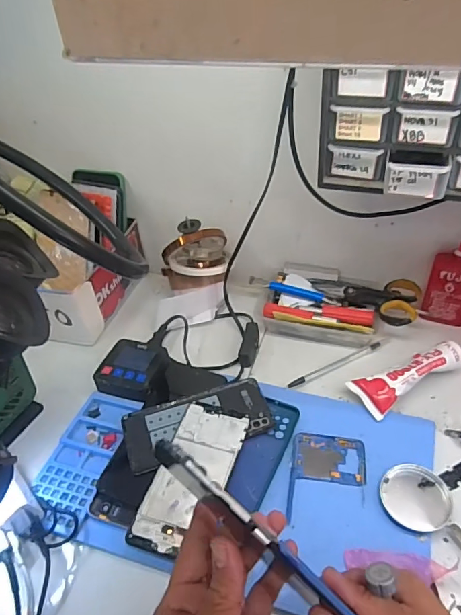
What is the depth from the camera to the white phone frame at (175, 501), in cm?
45.1
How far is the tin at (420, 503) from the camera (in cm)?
43.7
